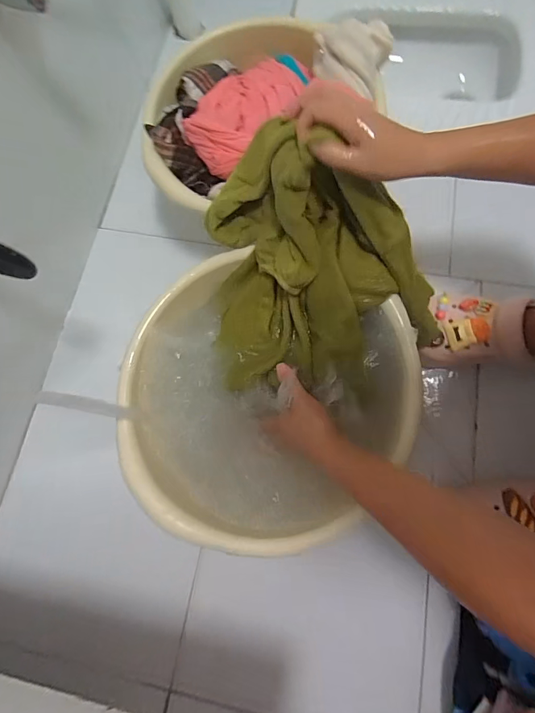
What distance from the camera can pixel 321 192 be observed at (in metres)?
0.417

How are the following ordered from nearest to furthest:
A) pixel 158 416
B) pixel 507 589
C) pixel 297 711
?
pixel 507 589
pixel 158 416
pixel 297 711

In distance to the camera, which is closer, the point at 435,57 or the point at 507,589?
the point at 507,589

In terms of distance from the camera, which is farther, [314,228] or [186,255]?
[186,255]

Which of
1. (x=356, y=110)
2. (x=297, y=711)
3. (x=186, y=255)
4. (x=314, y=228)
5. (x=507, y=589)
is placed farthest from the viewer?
(x=186, y=255)

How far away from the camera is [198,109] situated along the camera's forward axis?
49.9 centimetres

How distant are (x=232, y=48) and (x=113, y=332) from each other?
483mm

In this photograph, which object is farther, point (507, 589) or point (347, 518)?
point (347, 518)

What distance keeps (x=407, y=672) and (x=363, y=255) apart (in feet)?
1.703

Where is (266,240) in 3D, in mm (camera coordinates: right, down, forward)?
(0, -138, 458)

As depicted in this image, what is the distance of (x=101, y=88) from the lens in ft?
2.121

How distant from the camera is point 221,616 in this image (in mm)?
567

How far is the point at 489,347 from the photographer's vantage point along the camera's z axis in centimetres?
52.7

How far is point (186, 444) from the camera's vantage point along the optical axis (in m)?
0.498

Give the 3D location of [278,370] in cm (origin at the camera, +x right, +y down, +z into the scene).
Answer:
(1.5, 1.2, 49.4)

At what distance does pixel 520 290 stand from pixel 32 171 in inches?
29.63

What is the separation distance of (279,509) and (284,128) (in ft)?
1.321

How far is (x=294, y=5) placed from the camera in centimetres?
83.1

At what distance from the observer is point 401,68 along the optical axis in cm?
78.1

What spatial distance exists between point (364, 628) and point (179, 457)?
1.050 feet

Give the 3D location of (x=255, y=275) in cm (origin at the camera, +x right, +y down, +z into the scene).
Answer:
(-1.4, -10.6, 50.5)

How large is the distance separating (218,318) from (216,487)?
0.194 metres

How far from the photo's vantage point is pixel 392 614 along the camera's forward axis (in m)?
0.565
